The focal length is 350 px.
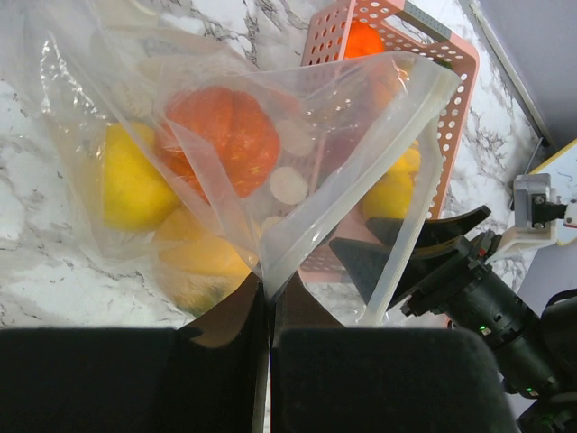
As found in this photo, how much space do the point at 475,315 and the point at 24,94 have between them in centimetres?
40.3

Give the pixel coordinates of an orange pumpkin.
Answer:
(221,135)

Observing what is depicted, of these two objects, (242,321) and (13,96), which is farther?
(13,96)

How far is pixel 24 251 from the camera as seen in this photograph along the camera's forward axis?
301 mm

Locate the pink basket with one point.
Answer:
[454, 101]

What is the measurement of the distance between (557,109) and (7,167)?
84.2 centimetres

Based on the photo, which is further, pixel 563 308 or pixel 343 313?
pixel 343 313

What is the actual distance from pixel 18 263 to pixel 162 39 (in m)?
0.231

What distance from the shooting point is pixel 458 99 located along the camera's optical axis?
0.443 m

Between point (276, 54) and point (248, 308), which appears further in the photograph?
point (276, 54)

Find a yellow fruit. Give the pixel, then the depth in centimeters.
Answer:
[131,185], 22.3 centimeters

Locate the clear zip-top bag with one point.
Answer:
(361, 153)

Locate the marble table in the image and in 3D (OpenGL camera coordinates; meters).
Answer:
(27, 271), at (-0.231, -0.043, -0.306)

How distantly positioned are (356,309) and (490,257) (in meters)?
0.281

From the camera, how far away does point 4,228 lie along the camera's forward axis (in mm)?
291

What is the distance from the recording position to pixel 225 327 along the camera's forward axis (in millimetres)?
77

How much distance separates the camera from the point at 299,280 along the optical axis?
0.115m

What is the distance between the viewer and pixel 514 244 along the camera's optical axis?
268 millimetres

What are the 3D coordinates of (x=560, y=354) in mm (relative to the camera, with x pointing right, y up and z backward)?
(197, -98, -257)

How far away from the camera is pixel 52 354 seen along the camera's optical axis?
0.032m

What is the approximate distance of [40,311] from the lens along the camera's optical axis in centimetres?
31.8

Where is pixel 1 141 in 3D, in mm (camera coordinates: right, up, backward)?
(-231, 64, -278)
